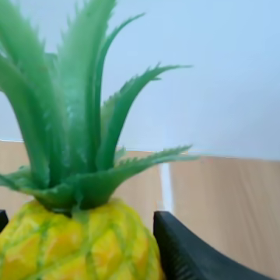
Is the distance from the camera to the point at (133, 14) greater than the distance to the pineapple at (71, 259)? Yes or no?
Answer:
Yes
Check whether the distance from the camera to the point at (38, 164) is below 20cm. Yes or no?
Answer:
Yes
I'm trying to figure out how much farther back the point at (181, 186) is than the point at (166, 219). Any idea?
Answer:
Depth difference is 29.1cm.
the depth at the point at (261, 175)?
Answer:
Depth: 43.6cm.
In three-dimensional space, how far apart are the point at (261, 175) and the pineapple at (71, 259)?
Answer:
It comes to 40.5cm.
